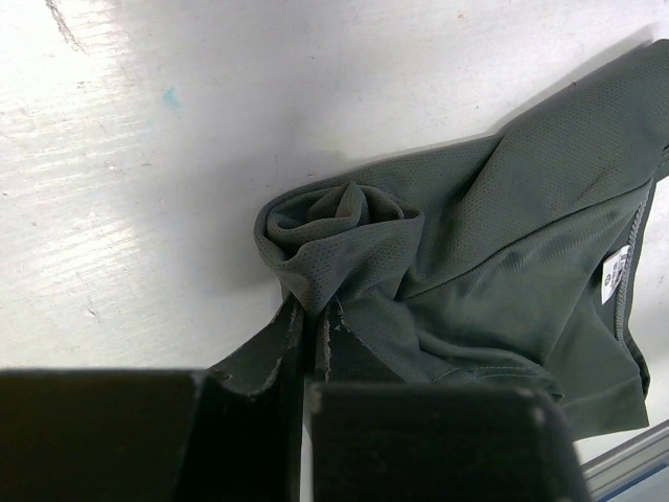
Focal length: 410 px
Prompt: Work out how far the gripper fingertips are from the white label. Report lengths in millimetres.
Response: approx 182 mm

